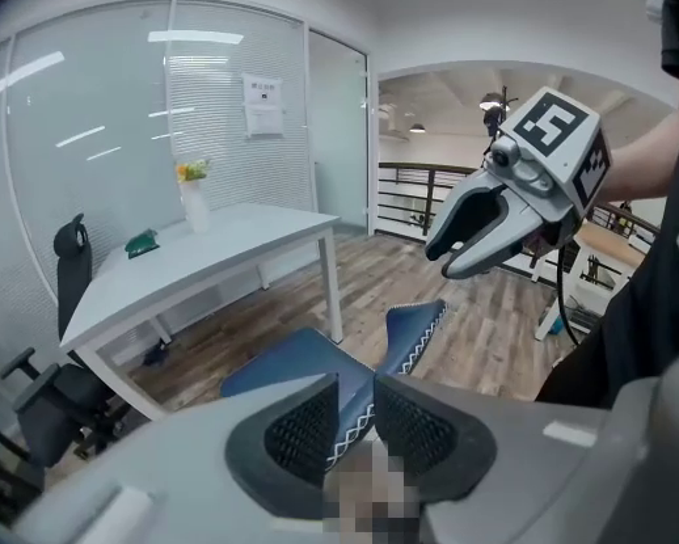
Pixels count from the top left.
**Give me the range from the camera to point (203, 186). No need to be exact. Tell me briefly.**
Along the camera's viewing axis, point (203, 186) is 1.2 metres out.

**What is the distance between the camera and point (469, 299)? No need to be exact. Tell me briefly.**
Point (469, 299) has a depth from the camera of 1.4 metres.

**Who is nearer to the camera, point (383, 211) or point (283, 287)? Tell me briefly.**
Of point (383, 211) and point (283, 287), the shallower in depth is point (283, 287).

